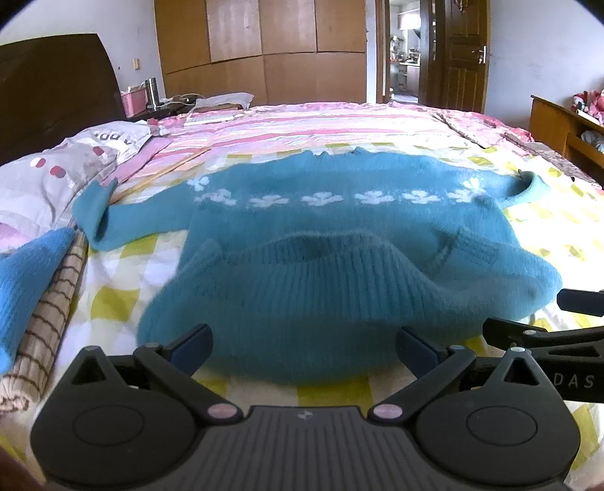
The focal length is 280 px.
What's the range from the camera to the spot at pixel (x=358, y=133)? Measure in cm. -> 71.5 cm
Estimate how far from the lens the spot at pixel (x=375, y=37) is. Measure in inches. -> 80.4 in
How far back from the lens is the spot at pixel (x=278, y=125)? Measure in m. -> 0.821 m
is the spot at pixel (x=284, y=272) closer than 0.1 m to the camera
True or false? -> False
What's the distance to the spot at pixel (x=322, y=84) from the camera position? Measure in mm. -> 1965 mm
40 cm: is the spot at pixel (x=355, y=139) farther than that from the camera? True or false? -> True
